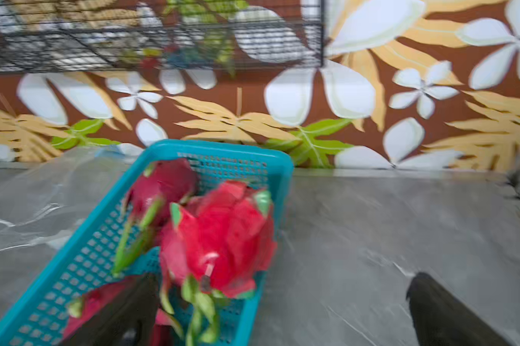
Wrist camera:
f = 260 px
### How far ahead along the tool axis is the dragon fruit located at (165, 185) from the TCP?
24.3 cm

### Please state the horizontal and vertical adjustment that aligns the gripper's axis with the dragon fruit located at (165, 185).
left: 17.2 cm; down: 13.2 cm

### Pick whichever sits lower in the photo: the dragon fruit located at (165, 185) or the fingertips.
the fingertips

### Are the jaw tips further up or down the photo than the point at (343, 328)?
up

